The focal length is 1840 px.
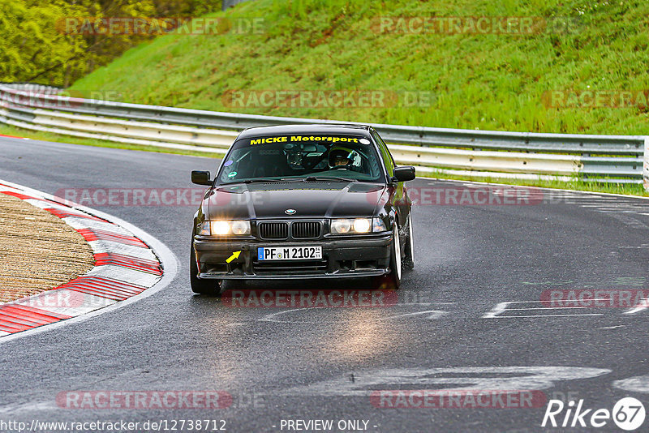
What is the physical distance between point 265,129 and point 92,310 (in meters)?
4.63

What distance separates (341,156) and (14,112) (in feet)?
127

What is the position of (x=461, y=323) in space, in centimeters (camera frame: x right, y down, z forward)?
(106, 83, 1427)

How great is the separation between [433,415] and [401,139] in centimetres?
3181

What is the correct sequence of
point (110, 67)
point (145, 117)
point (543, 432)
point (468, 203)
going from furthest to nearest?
point (110, 67) > point (145, 117) > point (468, 203) > point (543, 432)

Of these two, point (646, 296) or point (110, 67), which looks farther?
point (110, 67)

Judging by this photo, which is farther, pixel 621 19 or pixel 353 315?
pixel 621 19

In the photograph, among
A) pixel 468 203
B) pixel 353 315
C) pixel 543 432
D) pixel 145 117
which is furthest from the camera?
pixel 145 117

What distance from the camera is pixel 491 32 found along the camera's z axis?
60.7 metres

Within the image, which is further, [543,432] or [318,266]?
[318,266]

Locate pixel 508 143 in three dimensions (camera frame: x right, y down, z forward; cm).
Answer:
(378, -149, 3794)

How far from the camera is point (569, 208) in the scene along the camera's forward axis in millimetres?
28797

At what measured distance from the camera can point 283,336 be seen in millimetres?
13727

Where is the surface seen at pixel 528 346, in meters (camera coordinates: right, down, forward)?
(1.42, 0.90, 12.78)

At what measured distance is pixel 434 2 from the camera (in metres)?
66.0

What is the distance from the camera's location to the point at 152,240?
22844 millimetres

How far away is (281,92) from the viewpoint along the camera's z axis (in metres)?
62.3

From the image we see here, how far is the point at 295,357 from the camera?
12352 mm

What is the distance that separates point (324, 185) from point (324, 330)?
3.94 metres

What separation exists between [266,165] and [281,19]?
54747 mm

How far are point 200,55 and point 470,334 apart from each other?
5965 centimetres

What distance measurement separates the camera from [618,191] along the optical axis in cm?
3328

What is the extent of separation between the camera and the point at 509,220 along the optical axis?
2642 centimetres
